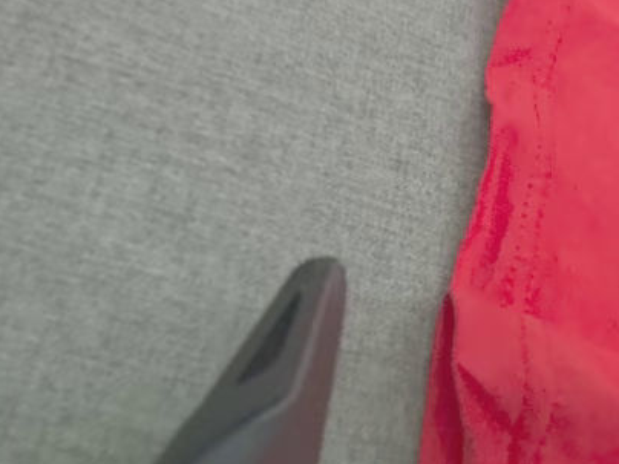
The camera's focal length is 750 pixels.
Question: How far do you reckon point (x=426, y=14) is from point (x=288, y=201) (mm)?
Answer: 65 millimetres

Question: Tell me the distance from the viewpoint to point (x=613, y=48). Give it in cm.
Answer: 18.0 centimetres

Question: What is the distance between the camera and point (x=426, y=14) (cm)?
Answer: 17.9 centimetres

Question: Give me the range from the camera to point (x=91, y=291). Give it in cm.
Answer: 13.1 centimetres

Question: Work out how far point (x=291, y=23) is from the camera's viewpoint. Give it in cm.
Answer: 16.7 centimetres

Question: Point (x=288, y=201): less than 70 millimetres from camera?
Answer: No

